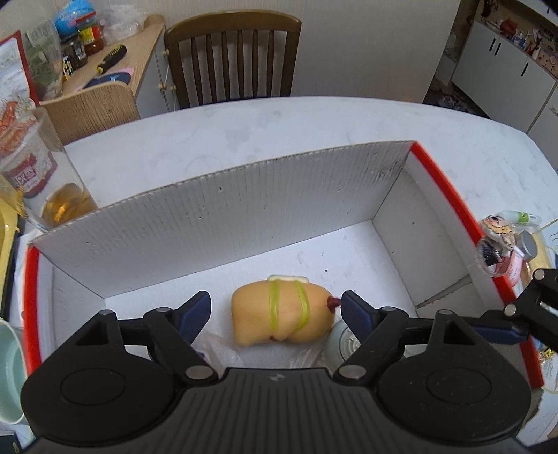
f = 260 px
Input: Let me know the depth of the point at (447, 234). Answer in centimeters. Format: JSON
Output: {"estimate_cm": 15.7}
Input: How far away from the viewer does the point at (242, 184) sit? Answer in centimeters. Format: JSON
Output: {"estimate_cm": 15.1}
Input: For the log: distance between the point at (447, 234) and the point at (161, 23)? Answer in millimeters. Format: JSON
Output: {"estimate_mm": 928}
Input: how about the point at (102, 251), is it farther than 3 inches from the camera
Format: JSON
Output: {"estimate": true}
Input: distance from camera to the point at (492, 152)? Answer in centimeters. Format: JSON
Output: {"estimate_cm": 36.2}
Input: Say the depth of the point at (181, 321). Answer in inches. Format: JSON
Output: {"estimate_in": 4.0}
